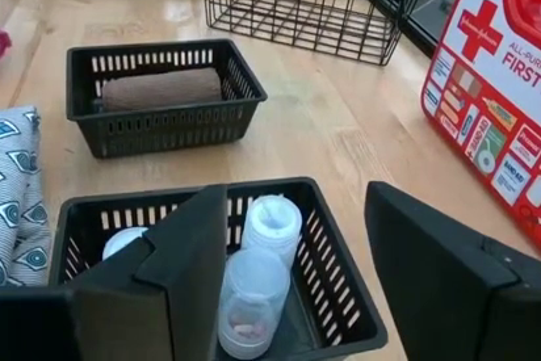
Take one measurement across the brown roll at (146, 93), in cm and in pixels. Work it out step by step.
Actual size ≈ 10.5 cm
Opposite edges: (102, 98), (218, 85)
Size in pixels = √((218 − 102)² + (98 − 85)²) = 117 px
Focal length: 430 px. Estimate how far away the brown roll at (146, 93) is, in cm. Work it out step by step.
Depth = focal length × actual size / size in pixels = 430 × 10.5 / 117 = 38.6 cm
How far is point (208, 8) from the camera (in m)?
0.63
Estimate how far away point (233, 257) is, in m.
0.21
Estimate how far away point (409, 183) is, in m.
0.36
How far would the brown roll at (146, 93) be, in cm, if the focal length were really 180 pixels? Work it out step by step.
Depth = focal length × actual size / size in pixels = 180 × 10.5 / 117 = 16.2 cm
